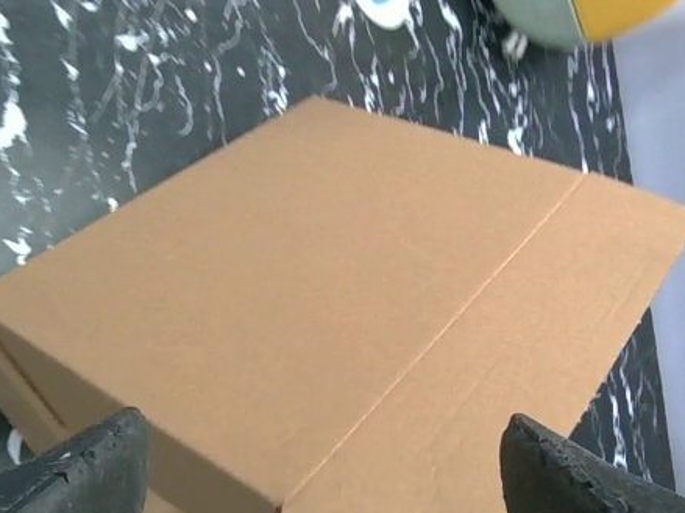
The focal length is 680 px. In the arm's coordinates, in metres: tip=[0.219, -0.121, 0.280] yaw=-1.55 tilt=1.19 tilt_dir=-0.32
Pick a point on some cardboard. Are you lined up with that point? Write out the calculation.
Cardboard: pixel (375, 286)
Spot straight below the gripper: (1, 437)
Offset right in the image ≈ 0.092 m
Offset up in the image ≈ 0.060 m
Image right, in the arm's axes = (cos(yaw), sin(yaw)) = (cos(-1.55), sin(-1.55)) = (0.021, -1.000)
Image up, in the arm's axes = (-sin(yaw), cos(yaw)) = (1.000, 0.021)
Move = offset right · image right + offset up · image up = 0.092 · (0.021, -1.000) + 0.060 · (1.000, 0.021) = (0.062, -0.091) m
Goal = tip + move = (0.219, -0.121) + (0.062, -0.091) = (0.281, -0.212) m
Distance to move = √(0.062² + (-0.091)²) = 0.110 m
Lined up (within 0.02 m)? 0.110 ≥ 0.02, so no
